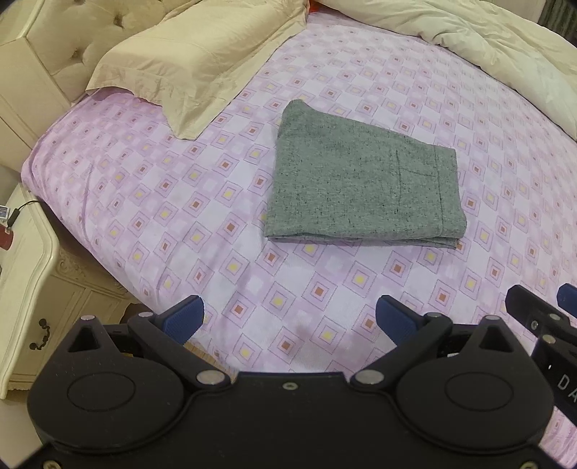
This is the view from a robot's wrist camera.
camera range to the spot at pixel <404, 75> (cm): 48.7
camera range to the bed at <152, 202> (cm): 39.7
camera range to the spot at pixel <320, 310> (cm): 32.2
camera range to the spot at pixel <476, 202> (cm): 35.6
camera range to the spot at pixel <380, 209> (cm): 31.9
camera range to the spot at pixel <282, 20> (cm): 55.6
